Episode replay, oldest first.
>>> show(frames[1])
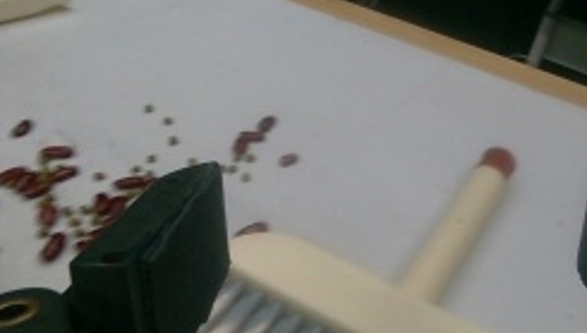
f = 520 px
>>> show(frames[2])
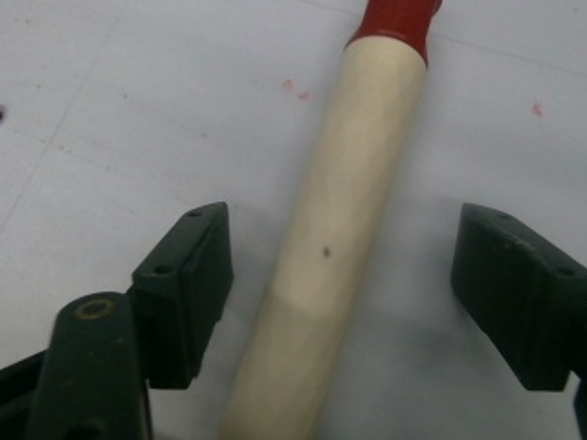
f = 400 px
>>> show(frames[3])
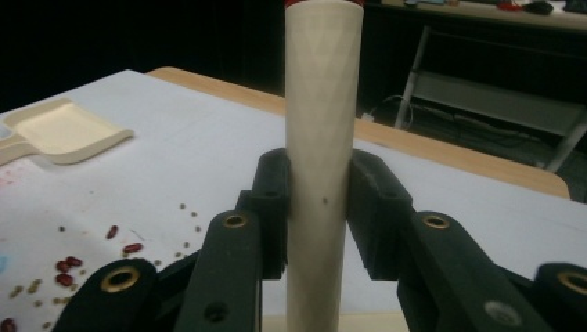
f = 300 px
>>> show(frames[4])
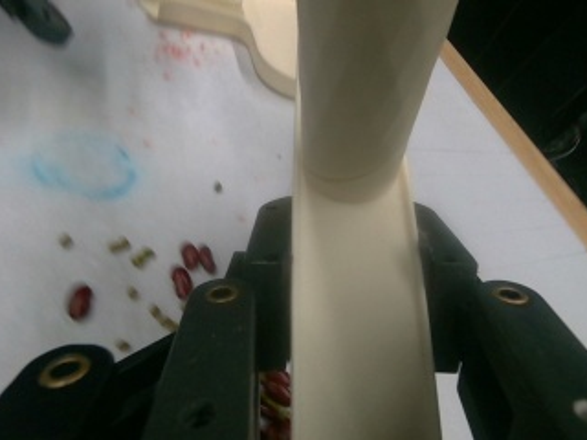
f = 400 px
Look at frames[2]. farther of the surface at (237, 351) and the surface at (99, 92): The surface at (99, 92).
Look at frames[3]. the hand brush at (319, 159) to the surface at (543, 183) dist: 47.3 cm.
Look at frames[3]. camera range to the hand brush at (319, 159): 9.1 cm.
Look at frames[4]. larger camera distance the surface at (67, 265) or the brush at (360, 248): The surface at (67, 265).
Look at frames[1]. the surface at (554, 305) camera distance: 24.0 cm.
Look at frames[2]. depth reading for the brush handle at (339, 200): 9.5 cm.
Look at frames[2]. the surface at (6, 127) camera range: 12.3 cm.
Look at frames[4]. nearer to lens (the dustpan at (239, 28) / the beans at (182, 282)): The beans.
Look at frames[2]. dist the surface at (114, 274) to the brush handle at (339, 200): 6.4 cm.
